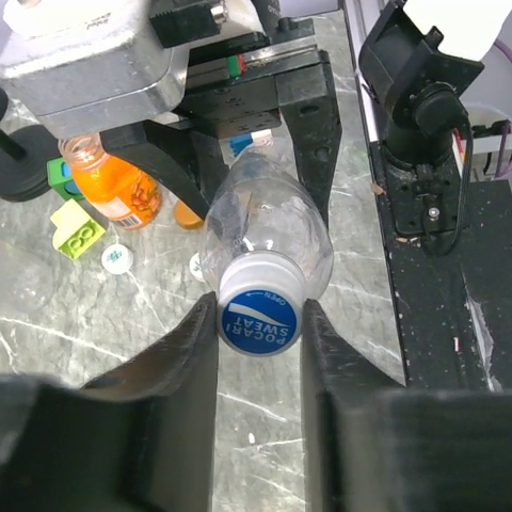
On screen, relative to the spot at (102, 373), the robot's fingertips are higher.
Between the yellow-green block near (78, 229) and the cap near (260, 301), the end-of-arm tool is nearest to the cap.
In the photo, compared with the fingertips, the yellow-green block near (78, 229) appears higher.
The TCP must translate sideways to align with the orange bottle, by 155 mm to the left.
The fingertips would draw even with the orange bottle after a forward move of 224 mm.
